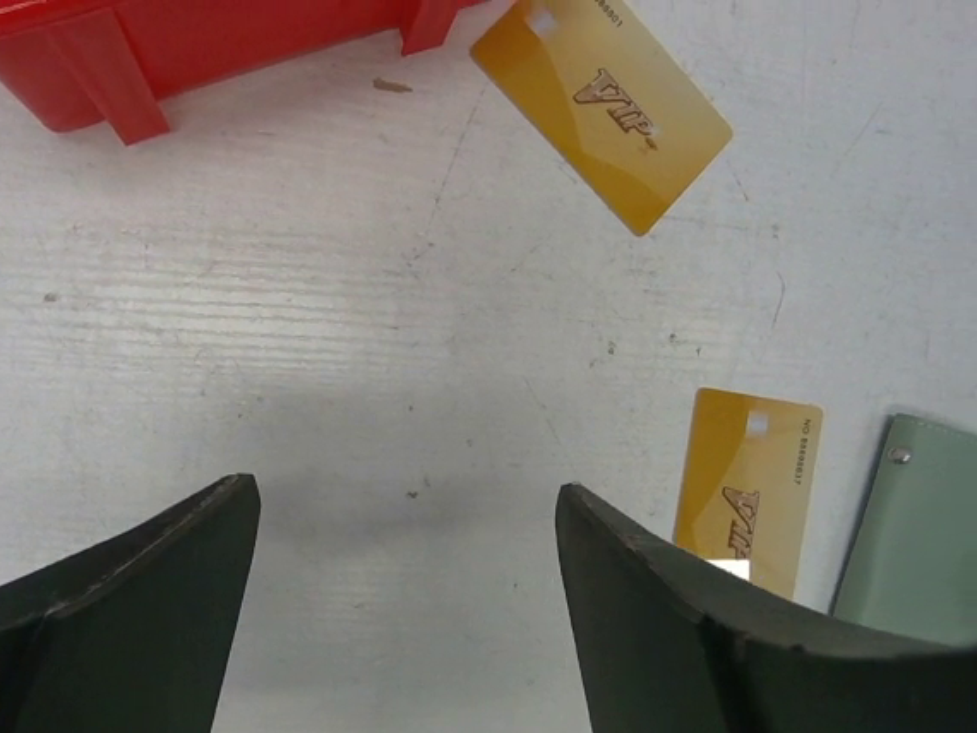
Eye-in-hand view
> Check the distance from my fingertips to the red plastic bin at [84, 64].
11.8 cm
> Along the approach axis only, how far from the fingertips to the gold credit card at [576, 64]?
15.5 cm
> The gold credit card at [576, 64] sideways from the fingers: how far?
5.3 cm to the right
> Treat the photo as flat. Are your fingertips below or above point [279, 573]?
above
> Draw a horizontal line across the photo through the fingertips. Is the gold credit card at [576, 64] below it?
no
